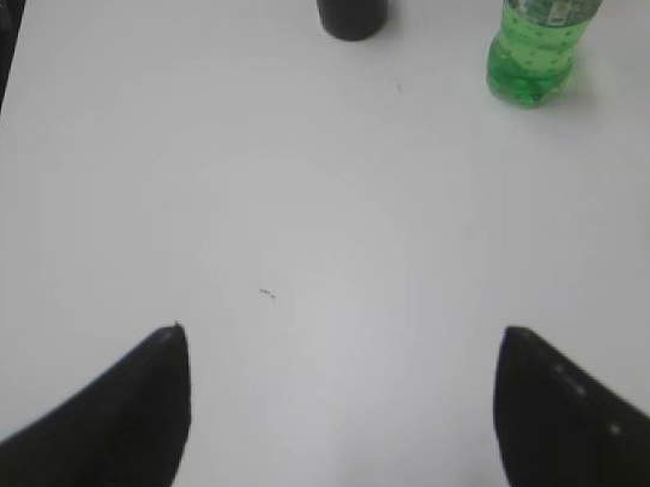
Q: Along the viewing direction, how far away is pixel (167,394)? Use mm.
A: 106 mm.
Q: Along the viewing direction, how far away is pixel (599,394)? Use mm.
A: 92 mm.
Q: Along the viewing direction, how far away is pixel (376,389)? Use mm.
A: 360 mm.
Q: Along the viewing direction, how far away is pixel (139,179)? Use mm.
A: 430 mm.
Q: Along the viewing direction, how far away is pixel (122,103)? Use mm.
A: 459 mm.
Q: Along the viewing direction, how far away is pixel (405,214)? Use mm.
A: 403 mm.
